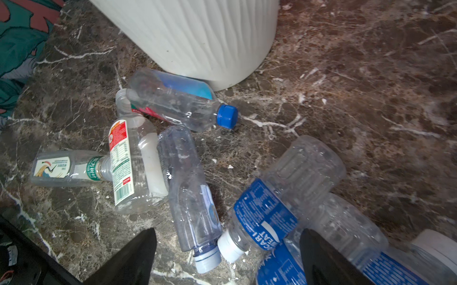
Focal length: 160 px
Prompt: If the blue-labelled bottle seen at column 175, row 98 were tagged 'large' and the blue cap seen at column 227, row 113 tagged 'small', would the tags be wrong?
Response: No

Prompt: Suppose the blue-labelled bottle seen at column 175, row 98 exactly fills one box and the blue cap seen at column 227, row 113 exactly fills another. Which box holds the blue-labelled bottle seen at column 175, row 98, the bigger box or the smaller box?
Response: The bigger box

